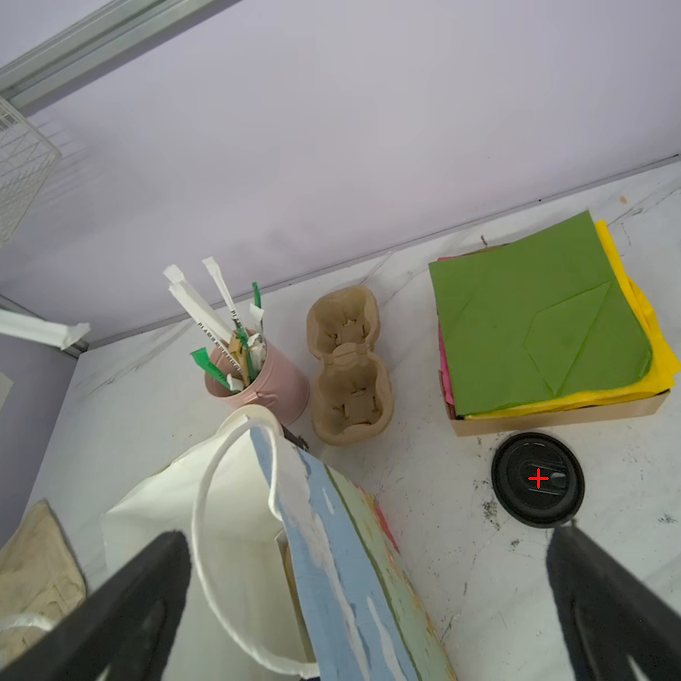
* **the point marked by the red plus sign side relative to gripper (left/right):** right
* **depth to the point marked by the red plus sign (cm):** 39
